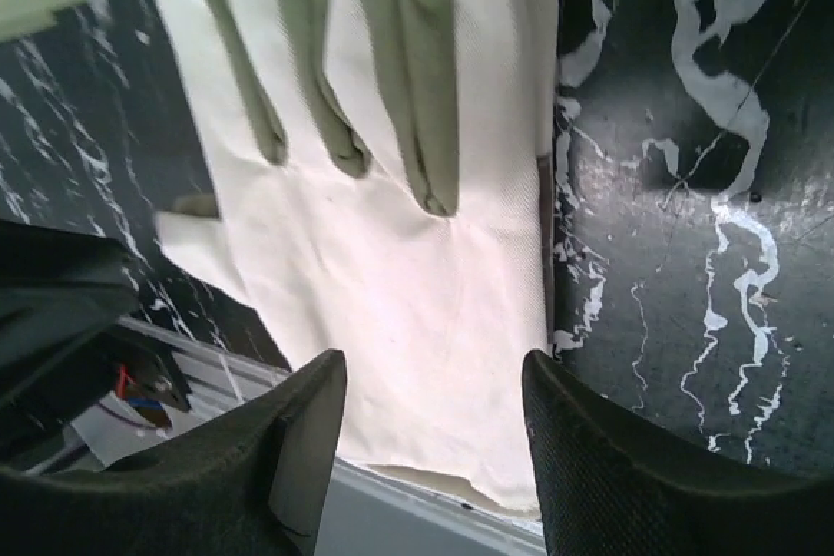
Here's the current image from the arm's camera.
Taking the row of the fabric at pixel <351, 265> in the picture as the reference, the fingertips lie below it.
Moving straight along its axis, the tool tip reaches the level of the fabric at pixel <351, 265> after 6.7 centimeters.
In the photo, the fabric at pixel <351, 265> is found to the left of the gripper.
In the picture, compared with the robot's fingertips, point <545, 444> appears lower.
